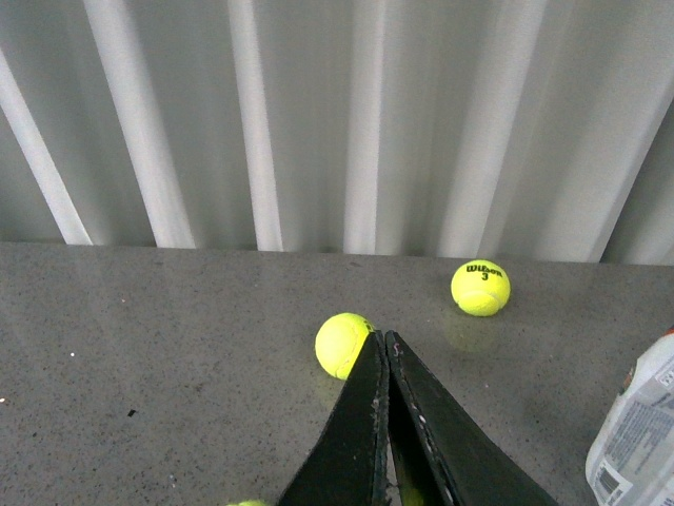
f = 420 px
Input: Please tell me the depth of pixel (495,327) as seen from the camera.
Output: 515 mm
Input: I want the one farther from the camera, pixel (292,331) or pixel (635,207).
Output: pixel (635,207)
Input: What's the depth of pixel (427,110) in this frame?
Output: 522 mm
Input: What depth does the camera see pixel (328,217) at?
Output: 625 mm
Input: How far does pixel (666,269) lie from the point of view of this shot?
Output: 632 mm
